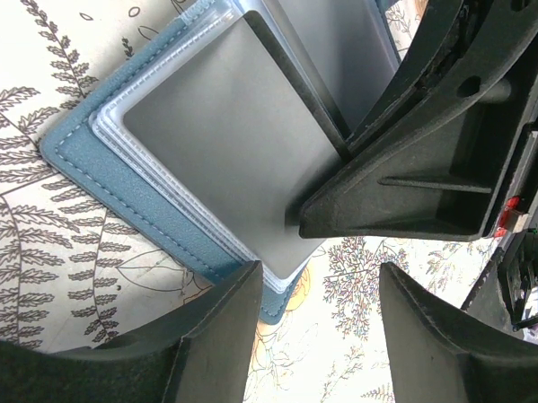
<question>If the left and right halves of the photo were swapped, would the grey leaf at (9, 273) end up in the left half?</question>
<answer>No</answer>
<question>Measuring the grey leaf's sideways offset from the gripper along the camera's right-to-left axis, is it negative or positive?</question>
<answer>Positive</answer>
